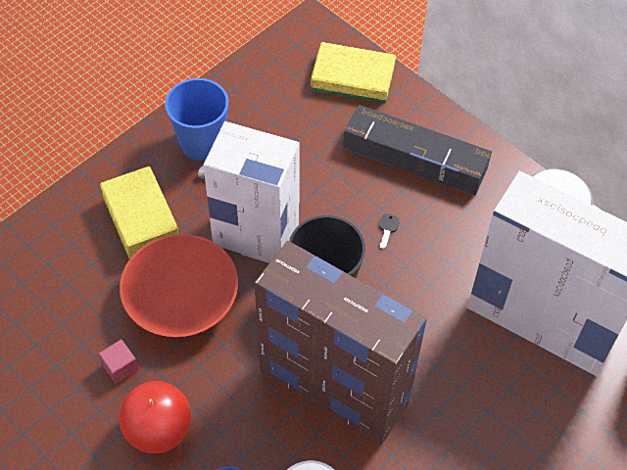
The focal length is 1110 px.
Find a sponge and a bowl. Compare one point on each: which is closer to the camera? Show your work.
Sponge: at (353, 72), depth ≈ 143.3 cm
Bowl: at (178, 285), depth ≈ 128.8 cm
Depths: 128.8 < 143.3
Closer: bowl
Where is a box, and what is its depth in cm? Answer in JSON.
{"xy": [554, 272], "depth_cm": 112.9}
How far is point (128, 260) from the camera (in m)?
1.27
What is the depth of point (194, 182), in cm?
137.0
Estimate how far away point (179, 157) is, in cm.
139.0
